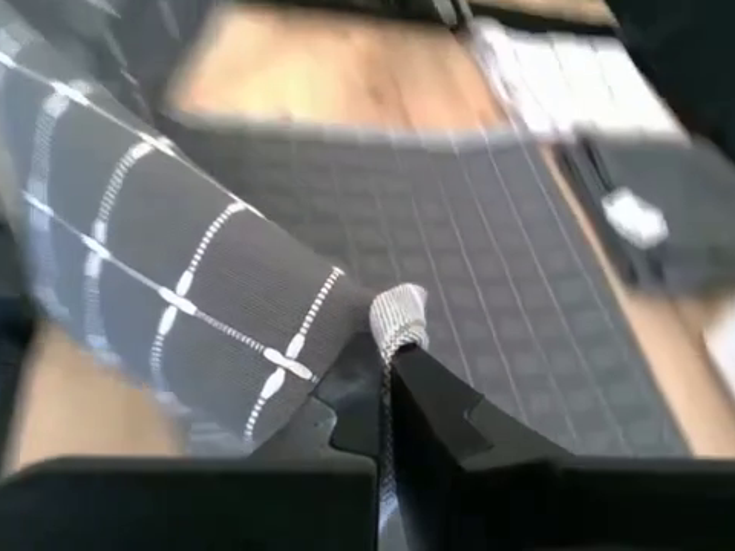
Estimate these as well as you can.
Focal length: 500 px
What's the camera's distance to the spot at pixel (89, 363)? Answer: about 31.0 cm
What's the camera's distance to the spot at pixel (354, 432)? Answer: about 6.3 cm
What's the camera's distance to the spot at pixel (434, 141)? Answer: about 53.4 cm
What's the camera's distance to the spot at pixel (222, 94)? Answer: about 49.1 cm
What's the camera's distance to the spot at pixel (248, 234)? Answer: about 11.4 cm
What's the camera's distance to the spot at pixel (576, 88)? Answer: about 64.2 cm
